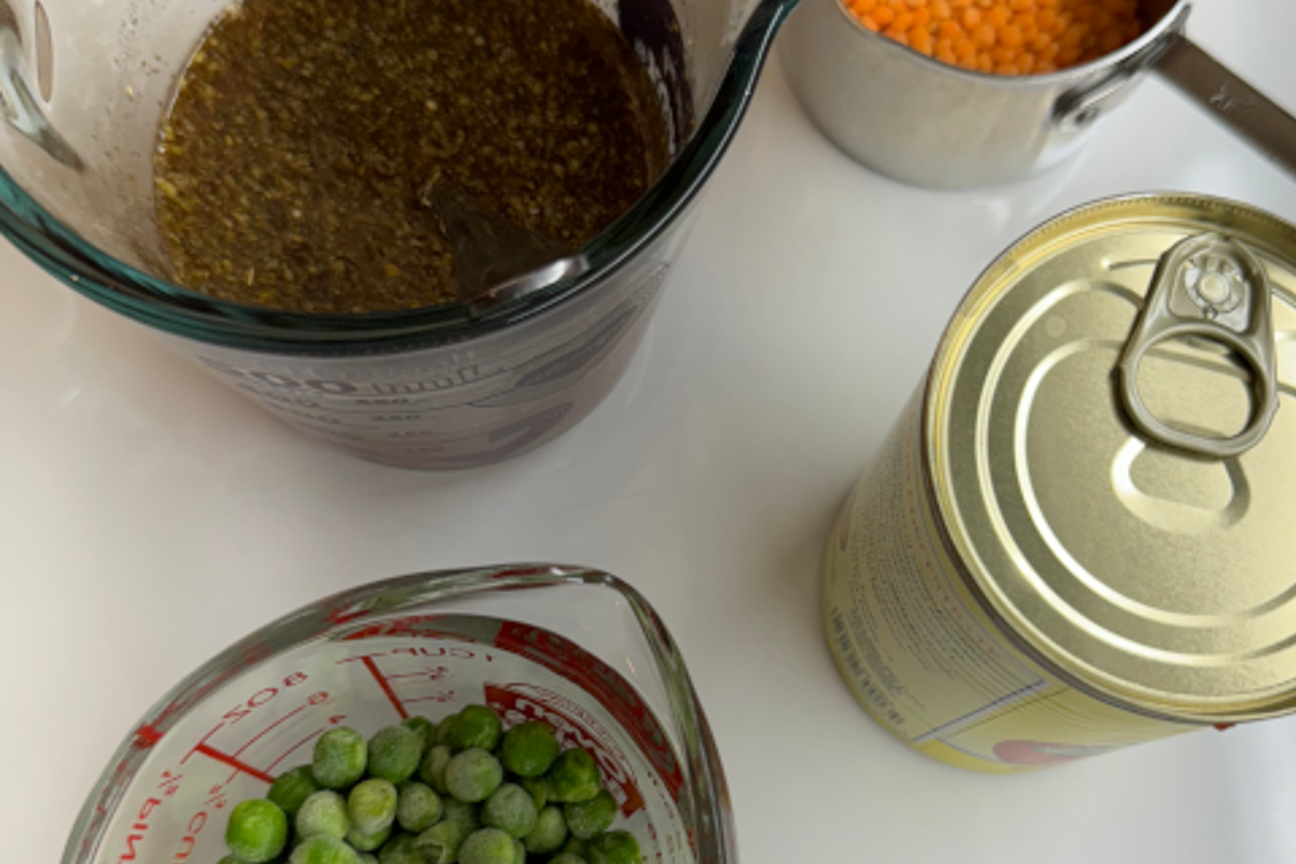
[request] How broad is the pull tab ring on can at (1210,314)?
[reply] 2.1 cm
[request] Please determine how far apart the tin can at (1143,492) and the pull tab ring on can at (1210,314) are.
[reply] 3.0 cm
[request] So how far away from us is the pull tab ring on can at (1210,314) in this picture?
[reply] 24.7 cm
